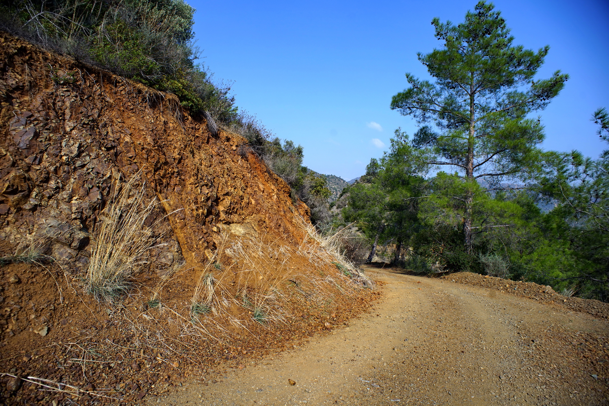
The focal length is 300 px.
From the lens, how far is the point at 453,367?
11.6 ft

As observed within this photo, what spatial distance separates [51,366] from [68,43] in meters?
4.97

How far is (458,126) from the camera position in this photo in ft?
40.3

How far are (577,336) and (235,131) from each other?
841cm

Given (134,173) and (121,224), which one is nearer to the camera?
(121,224)

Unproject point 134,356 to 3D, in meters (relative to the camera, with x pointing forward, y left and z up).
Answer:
(2.89, 1.66, -1.50)

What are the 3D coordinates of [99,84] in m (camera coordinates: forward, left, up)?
(4.97, 3.44, 1.98)

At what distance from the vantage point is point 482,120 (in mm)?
11109

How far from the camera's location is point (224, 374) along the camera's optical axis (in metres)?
3.02

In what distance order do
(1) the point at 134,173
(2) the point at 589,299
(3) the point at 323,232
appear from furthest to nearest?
(3) the point at 323,232, (2) the point at 589,299, (1) the point at 134,173

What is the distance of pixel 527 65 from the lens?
10742 millimetres

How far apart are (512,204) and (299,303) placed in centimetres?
887

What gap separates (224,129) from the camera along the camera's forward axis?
7730 millimetres

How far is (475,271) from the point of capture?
10562 mm

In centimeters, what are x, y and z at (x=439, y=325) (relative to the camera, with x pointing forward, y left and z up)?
(496, -225, -206)

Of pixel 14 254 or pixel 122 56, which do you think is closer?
pixel 14 254

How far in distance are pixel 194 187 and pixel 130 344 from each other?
301 centimetres

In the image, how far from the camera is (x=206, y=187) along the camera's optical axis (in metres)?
5.68

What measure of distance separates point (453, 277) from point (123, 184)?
1015 cm

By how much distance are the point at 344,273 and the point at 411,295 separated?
5.67 feet

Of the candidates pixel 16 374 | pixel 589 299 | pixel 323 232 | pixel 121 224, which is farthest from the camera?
pixel 323 232

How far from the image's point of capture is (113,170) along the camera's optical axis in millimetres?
4273

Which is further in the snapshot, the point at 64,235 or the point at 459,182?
the point at 459,182
